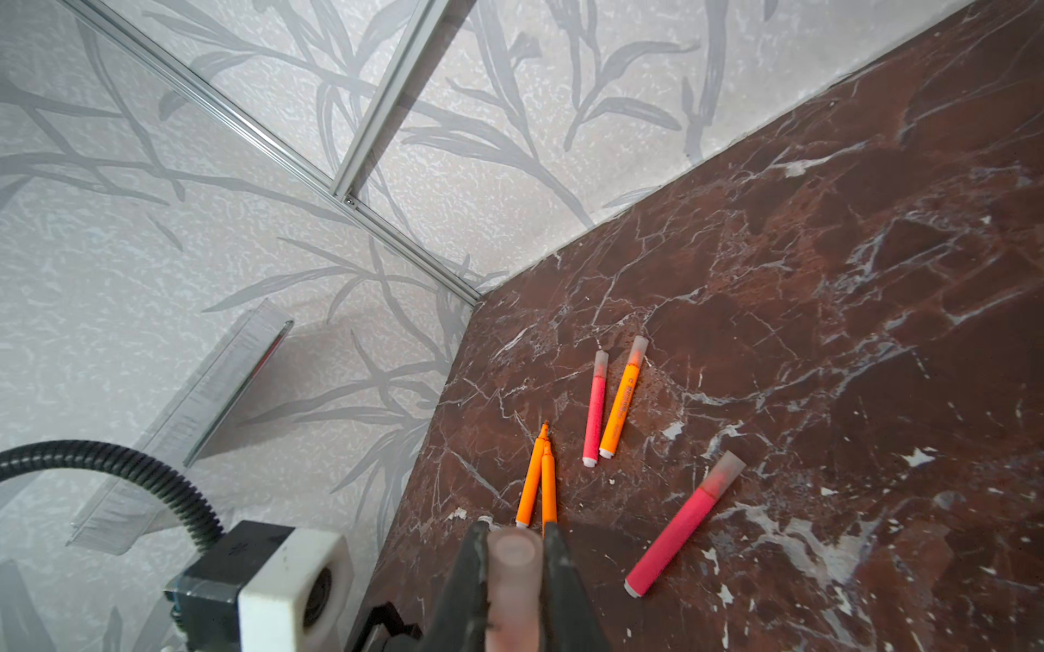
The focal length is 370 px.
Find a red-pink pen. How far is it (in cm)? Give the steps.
Pixel: (730, 465)
Endpoints: (629, 593), (736, 457)
Size in pixels = √((736 − 629)² + (593 − 457)²) = 173 px
Real size ≈ 13.1 cm
Depth = focal length × real size / size in pixels = 370 × 13.1 / 173 = 28.0 cm
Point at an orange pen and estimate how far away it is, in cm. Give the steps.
Pixel: (614, 426)
Endpoints: (604, 457), (641, 336)
Size in pixels = √((641 − 604)² + (457 − 336)²) = 127 px
Real size ≈ 13.4 cm
Depth = focal length × real size / size in pixels = 370 × 13.4 / 127 = 39.0 cm
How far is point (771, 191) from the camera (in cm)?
39.9
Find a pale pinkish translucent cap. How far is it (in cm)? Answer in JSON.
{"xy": [639, 340], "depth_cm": 42.1}
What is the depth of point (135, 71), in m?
0.657
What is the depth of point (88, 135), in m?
0.600
